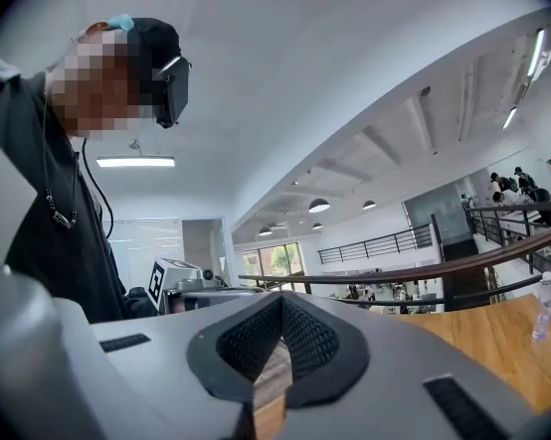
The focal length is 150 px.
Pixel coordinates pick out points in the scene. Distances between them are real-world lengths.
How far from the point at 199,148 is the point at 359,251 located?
7125mm

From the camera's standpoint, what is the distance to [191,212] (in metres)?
3.075

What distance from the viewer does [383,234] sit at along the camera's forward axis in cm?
539.5

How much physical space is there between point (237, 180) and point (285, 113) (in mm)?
1867

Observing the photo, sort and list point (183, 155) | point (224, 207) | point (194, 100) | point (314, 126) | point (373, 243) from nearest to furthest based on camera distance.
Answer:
point (314, 126) → point (194, 100) → point (183, 155) → point (224, 207) → point (373, 243)

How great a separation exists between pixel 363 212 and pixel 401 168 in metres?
2.450

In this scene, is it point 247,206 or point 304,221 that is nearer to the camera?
point 247,206

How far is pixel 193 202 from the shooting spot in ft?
10.383

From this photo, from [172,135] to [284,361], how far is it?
3889 mm

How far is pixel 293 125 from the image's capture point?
1.611 m

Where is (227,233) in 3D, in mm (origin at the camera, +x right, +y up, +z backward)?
(-1094, -314, -3330)

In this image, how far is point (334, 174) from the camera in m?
4.698

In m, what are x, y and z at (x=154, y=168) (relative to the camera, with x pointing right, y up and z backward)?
(-2.608, 1.110, -2.683)

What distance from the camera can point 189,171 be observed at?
321.7 cm

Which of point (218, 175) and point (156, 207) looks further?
point (218, 175)

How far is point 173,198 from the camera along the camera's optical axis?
2975 mm

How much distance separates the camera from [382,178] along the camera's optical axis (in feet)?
16.918
